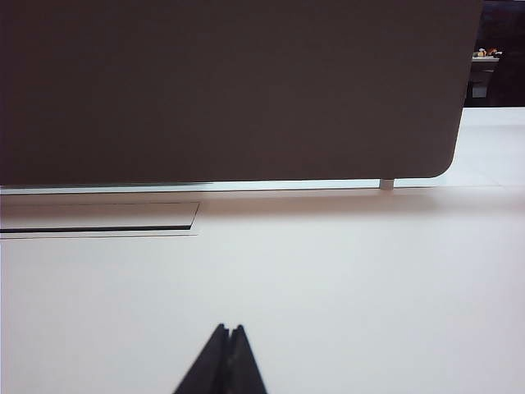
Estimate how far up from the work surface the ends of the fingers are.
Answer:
173 mm.
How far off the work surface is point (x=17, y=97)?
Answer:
166 mm.
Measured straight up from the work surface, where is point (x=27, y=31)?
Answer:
255 mm.
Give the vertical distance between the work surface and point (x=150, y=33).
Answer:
250 mm.
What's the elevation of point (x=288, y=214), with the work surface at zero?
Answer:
0 mm.
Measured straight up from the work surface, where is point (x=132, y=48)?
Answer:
232 mm.
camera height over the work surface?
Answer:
245 mm.
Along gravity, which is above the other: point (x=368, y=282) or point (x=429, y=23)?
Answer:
Point (x=429, y=23).
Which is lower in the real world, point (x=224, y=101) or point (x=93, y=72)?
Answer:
Point (x=224, y=101).
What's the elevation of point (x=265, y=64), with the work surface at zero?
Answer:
208 mm.
